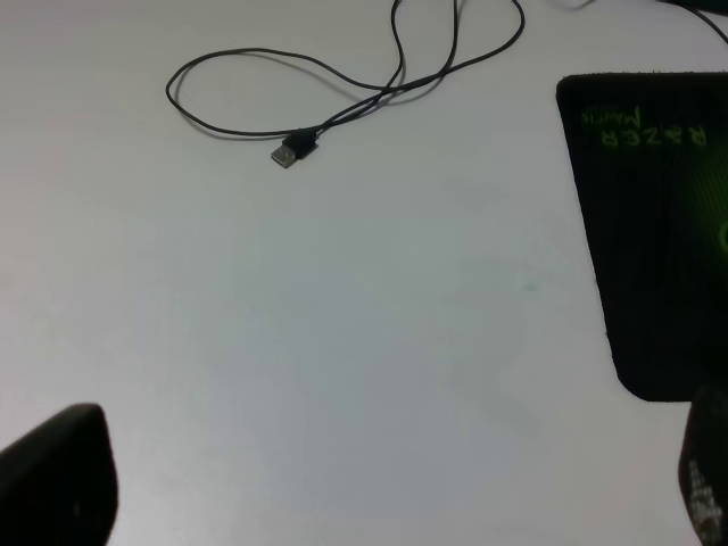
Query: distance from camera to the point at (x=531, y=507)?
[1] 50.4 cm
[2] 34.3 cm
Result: 2
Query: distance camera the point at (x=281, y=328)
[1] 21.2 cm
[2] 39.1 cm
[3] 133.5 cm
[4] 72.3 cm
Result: 2
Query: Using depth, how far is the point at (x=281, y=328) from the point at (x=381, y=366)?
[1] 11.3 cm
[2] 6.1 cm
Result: 2
